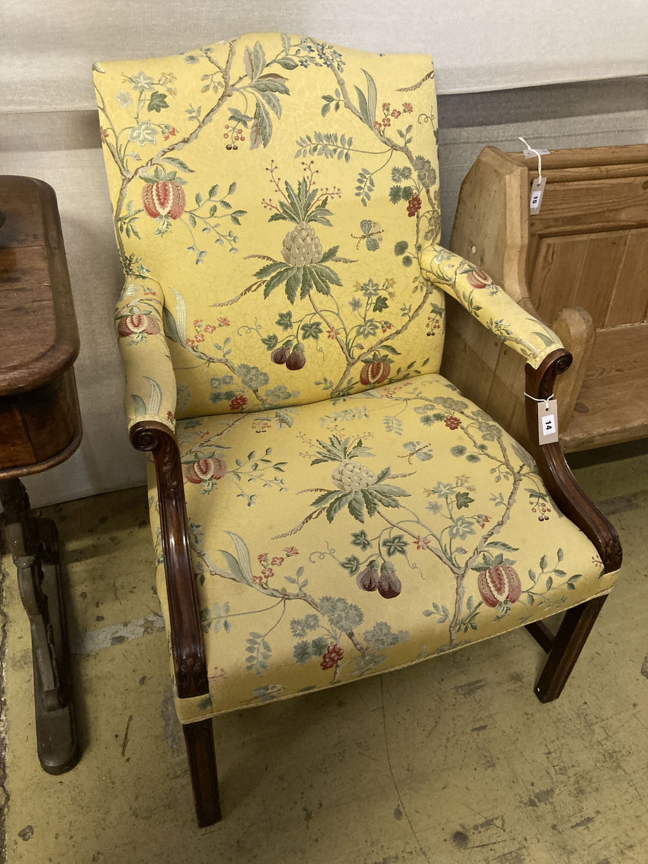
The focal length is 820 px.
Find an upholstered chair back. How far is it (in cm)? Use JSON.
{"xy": [276, 215], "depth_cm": 130.9}
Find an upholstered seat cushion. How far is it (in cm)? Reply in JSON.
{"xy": [364, 540], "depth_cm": 115.8}
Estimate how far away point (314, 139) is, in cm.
130.2
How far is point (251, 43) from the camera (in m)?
1.26
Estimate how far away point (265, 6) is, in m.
1.36
